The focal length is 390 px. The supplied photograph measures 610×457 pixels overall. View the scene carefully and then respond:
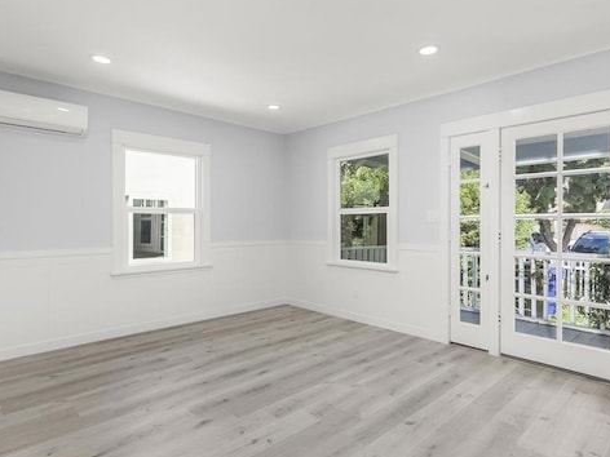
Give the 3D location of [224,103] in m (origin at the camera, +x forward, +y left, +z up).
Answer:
(4.47, 0.90, 1.40)

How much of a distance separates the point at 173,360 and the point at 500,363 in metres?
2.86

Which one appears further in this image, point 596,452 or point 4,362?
point 4,362

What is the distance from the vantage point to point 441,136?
3.91 meters

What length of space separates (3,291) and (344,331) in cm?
325

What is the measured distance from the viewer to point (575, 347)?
304cm

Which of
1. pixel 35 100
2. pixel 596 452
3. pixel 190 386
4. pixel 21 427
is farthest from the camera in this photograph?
pixel 35 100

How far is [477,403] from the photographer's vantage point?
8.59ft

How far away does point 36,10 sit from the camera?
102 inches

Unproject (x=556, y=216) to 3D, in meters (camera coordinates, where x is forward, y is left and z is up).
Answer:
(3.16, -2.09, 0.10)

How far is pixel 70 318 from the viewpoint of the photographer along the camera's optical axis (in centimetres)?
398

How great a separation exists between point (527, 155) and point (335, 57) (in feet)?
6.09

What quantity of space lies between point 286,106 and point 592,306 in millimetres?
3550

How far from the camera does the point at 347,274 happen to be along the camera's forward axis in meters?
4.99

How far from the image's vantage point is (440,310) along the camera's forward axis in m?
3.94

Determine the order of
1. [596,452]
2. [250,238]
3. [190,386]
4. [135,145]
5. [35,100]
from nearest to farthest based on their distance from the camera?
[596,452] → [190,386] → [35,100] → [135,145] → [250,238]

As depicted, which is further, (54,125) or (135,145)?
(135,145)

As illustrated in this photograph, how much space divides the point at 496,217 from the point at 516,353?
122 cm

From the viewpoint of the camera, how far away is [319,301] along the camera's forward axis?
536 cm

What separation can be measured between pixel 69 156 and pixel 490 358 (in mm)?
4398

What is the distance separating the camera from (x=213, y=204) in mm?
5084

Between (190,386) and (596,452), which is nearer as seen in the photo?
(596,452)

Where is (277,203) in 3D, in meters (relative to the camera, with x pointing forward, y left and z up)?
(5.78, 0.39, 0.37)
